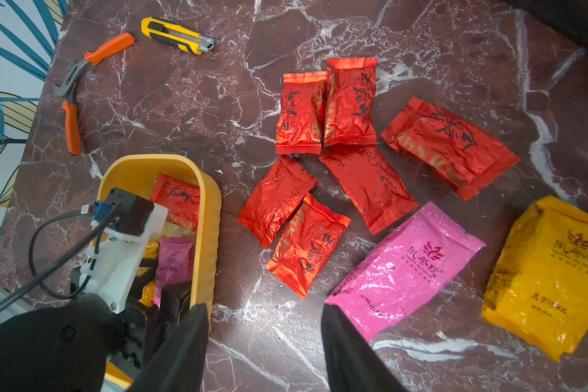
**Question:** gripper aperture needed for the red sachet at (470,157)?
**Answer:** Approximately 5.1 cm

